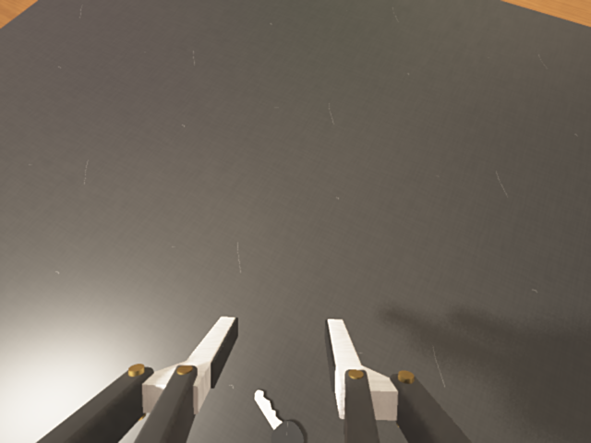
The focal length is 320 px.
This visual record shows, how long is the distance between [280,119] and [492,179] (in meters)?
0.214

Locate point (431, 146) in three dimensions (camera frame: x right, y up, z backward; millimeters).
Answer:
(134, 74, -317)

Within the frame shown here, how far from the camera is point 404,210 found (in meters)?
0.290

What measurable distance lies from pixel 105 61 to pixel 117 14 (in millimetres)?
82

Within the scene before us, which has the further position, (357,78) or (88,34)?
(88,34)

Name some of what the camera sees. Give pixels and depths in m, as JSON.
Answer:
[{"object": "key", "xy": [280, 427], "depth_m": 0.222}]

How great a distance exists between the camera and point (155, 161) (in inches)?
12.41

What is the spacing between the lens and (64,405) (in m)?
0.233

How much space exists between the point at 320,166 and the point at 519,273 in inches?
7.56

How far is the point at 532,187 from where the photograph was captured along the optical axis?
29.7 centimetres

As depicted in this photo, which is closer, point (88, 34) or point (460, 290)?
point (460, 290)

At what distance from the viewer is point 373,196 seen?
29.6cm

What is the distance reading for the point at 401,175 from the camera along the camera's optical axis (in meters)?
0.305

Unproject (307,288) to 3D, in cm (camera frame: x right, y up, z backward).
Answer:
(0.9, -5.5, -26.4)

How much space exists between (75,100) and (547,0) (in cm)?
232.4

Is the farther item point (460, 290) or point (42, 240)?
point (42, 240)

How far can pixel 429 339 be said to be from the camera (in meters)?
0.247

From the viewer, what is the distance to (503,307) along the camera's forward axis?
0.837 ft
